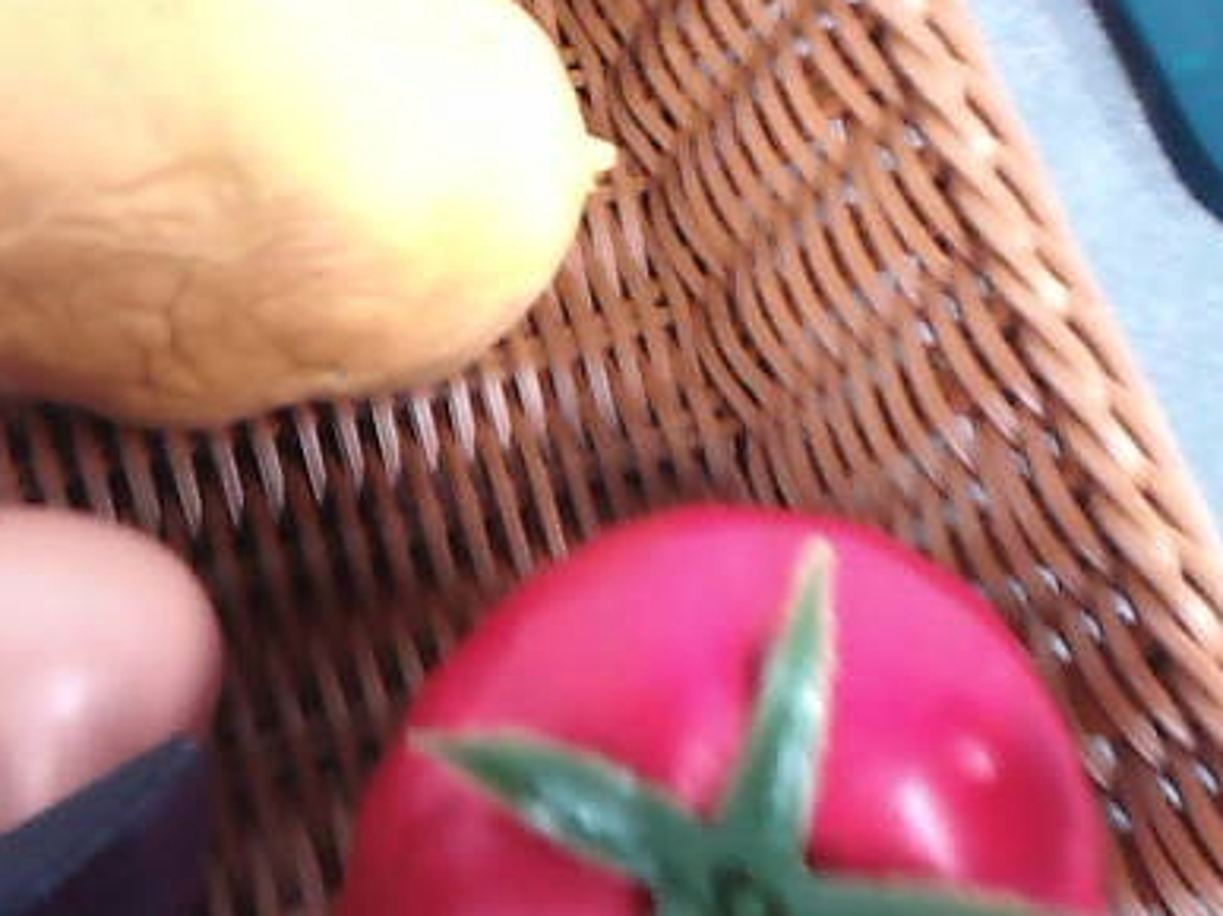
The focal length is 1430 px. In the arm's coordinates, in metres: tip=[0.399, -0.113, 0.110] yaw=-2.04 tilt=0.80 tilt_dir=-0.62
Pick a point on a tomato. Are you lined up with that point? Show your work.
Tomato: pixel (734, 879)
Going straight down, the gripper lands at: (731, 776)
Gap right in the picture ~ 0.000 m
Gap up in the picture ~ -0.008 m
Picture right, in the arm's axes = (cos(yaw), sin(yaw)) = (cos(-2.04), sin(-2.04)) = (-0.452, -0.892)
Picture up, in the arm's axes = (-sin(yaw), cos(yaw)) = (0.892, -0.452)
Move = gap right * picture right + gap up * picture up = 0.000 * (-0.452, -0.892) + (-0.008) * (0.892, -0.452) = (-0.007, 0.004) m
Goal = tip + move = (0.399, -0.113) + (-0.007, 0.004) = (0.392, -0.109) m
Length of the move = sqrt((-0.007)**2 + 0.004**2) = 0.008 m
Lined up (within 0.02 m)? 0.008 < 0.02, so yes
